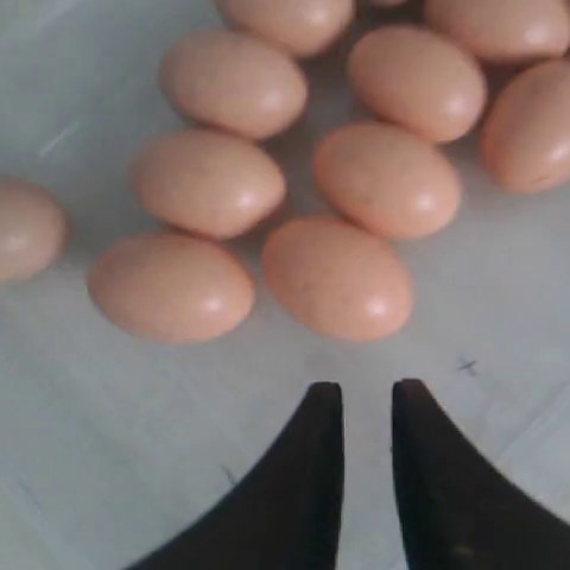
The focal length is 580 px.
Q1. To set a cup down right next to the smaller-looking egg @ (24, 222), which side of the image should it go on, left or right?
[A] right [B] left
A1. B

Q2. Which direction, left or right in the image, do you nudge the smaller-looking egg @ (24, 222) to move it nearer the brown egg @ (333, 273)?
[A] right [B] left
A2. A

